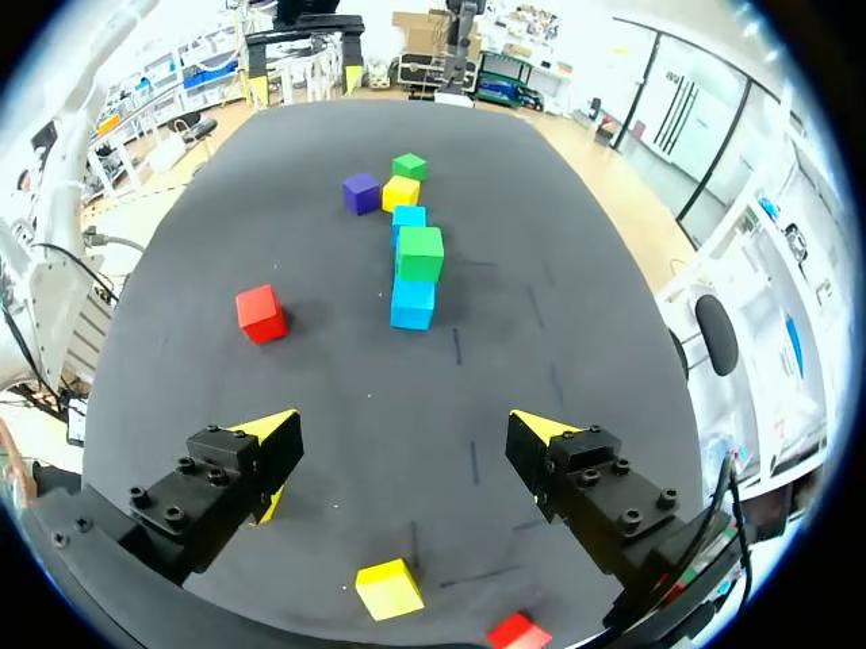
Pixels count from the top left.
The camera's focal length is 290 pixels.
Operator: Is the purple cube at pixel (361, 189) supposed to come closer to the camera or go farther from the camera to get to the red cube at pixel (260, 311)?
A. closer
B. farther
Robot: A. closer
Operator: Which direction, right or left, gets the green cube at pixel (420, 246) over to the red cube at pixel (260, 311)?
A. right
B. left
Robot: B. left
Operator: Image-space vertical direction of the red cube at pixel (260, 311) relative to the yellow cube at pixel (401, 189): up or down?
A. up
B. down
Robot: B. down
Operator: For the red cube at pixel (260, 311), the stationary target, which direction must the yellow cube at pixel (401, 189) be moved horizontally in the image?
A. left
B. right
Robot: A. left
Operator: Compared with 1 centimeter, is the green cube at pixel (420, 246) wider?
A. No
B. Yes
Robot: B. Yes
